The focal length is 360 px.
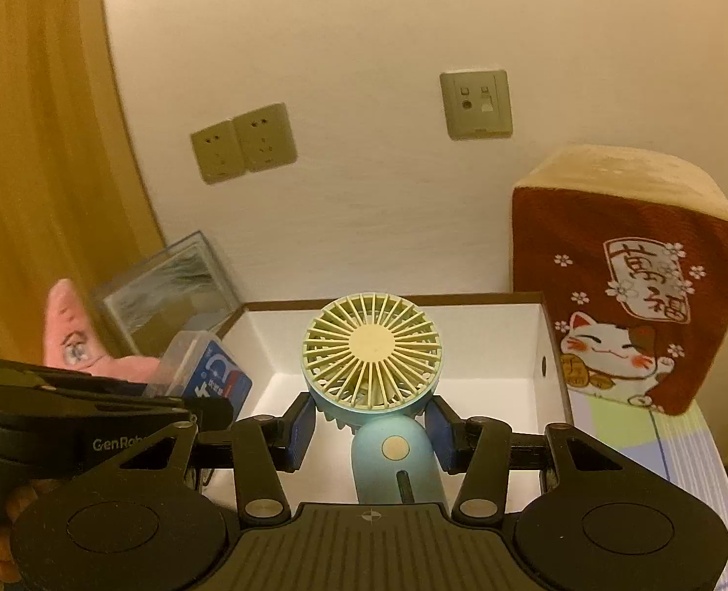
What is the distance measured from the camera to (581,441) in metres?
0.07

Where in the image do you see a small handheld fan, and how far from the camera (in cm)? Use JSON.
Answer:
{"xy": [371, 353], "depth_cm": 13.9}

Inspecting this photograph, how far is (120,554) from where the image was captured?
3.6cm

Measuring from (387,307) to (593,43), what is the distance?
464 mm

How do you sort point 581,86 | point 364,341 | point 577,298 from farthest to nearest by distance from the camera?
point 581,86
point 577,298
point 364,341

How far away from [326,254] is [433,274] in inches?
6.49

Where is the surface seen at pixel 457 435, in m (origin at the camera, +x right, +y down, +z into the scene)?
(0.027, 0.041, 0.099)

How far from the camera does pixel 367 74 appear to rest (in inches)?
16.23

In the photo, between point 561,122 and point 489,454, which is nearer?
point 489,454

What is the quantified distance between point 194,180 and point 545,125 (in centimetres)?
53.0

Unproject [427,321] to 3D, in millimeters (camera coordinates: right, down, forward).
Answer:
(25, 10, 145)

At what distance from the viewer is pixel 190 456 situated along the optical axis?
71 millimetres

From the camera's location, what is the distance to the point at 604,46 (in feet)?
1.02

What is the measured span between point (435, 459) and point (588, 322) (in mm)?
272

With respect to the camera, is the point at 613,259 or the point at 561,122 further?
the point at 561,122

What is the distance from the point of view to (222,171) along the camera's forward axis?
0.52 m

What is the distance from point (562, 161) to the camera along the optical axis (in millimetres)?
322

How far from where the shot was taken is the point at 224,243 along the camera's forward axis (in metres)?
0.59
